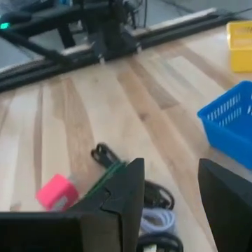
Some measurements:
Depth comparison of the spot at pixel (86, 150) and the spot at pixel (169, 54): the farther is the spot at pixel (169, 54).
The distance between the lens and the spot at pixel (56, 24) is 0.96 meters.
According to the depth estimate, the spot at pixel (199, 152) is 0.32 meters from the camera.
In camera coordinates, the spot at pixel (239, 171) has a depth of 0.28 meters.
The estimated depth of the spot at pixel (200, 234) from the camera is 0.24 meters.
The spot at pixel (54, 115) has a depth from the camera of 0.49 meters.
